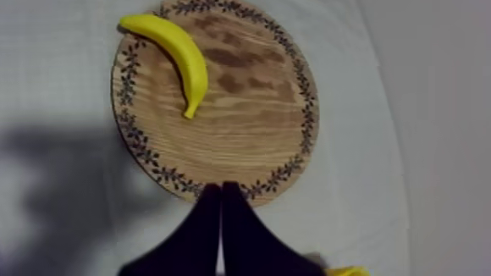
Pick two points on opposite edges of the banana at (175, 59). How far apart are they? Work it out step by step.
True size ≈ 12.4 cm
Edge pixels: (144, 14), (203, 98)
Apparent size = √((203 − 144)² + (98 − 14)²) = 103 px
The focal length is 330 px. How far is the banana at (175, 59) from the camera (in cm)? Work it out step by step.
Depth = focal length × true size / apparent size = 330 × 12.4 / 103 = 39.7 cm
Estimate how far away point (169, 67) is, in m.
0.407
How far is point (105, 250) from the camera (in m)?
0.323
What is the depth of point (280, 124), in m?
0.463
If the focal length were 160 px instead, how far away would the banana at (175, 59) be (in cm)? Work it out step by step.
Depth = focal length × true size / apparent size = 160 × 12.4 / 103 = 19.3 cm
